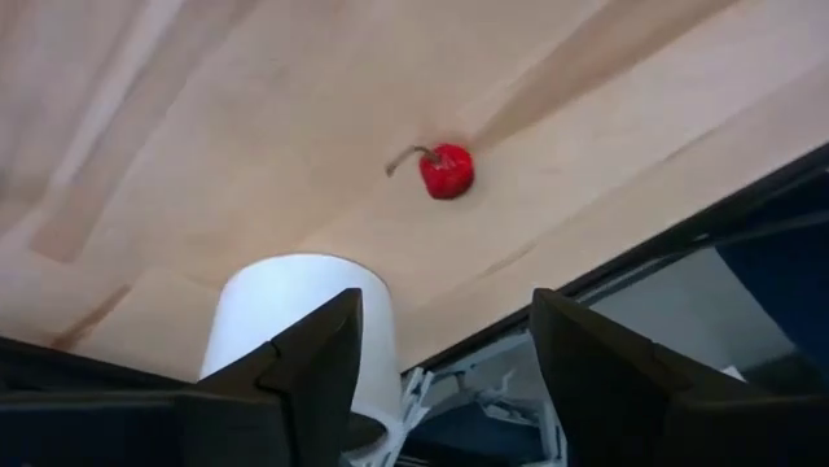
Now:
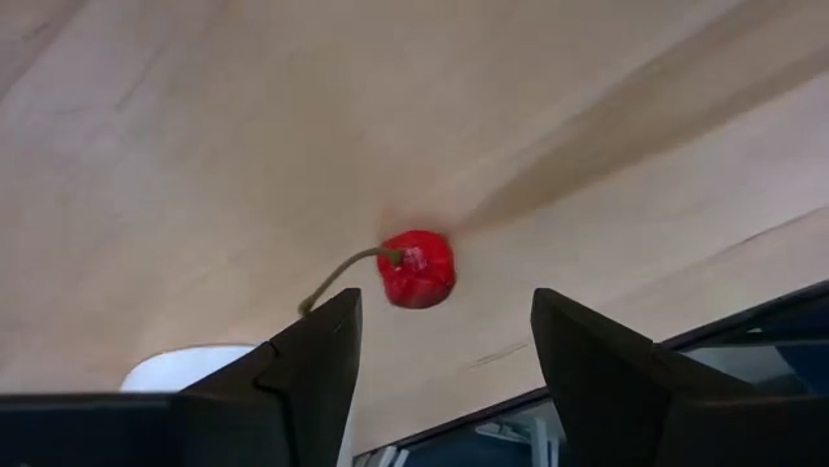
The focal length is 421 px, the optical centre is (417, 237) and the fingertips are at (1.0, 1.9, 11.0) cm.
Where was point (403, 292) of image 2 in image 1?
[438, 185]
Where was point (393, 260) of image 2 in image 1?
[432, 159]
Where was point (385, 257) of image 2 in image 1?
[428, 157]
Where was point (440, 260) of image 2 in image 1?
[464, 162]
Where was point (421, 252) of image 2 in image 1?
[450, 155]
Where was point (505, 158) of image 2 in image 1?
[506, 86]
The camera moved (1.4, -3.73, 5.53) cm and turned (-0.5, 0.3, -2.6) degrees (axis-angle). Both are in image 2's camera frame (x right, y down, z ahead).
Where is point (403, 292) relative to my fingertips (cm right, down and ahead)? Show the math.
In image 1: (438, 185)
Lens distortion: small
Corrected for the turn = (438, 185) rotated by (0.5, -0.3, 2.6) degrees = (438, 182)
Disparity in y = 182 - 292 = -110 px
Pixels from centre = 182 - 237 = -55 px
Depth = (focal length * move down - pixels from centre * move ahead) / disparity = (421 * (-3.73) - (-55) * 5.53) / (-110) = (-1570.33 - (-304.15)) / (-110) = -1266.18 / (-110) = 11.5 cm
Right of the camera = (x - centre x) * depth / focal length = (403 - 417) * 11.5 / 421 = -0.4 cm
Down from the camera = (y - centre y) * depth / focal length = (292 - 237) * 11.5 / 421 = 1.5 cm
Offset = (right, down, depth) - fingertips = (-0.4, 1.5, 11.5) - (1.0, 1.9, 11.0) = (-1.4, -0.4, 0.5) cm
Is that point where the fingertips would close? maybe
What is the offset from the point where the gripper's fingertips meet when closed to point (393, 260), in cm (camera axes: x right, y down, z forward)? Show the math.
In image 1: (432, 159)
Lens distortion: small
Corrected for the turn = (432, 159) rotated by (0.5, -0.3, 2.6) degrees = (433, 156)
Disparity in y = 156 - 260 = -104 px
Pixels from centre = 156 - 237 = -81 px
Depth = (focal length * move down - pixels from centre * move ahead) / disparity = (421 * (-3.73) - (-81) * 5.53) / (-104) = (-1570.33 - (-447.93)) / (-104) = -1122.4 / (-104) = 10.8 cm
Right of the camera = (x - centre x) * depth / focal length = (393 - 417) * 10.8 / 421 = -0.6 cm
Down from the camera = (y - centre y) * depth / focal length = (260 - 237) * 10.8 / 421 = 0.6 cm
Offset = (right, down, depth) - fingertips = (-0.6, 0.6, 10.8) - (1.0, 1.9, 11.0) = (-1.6, -1.3, -0.2) cm
Is that point where the fingertips would close? maybe
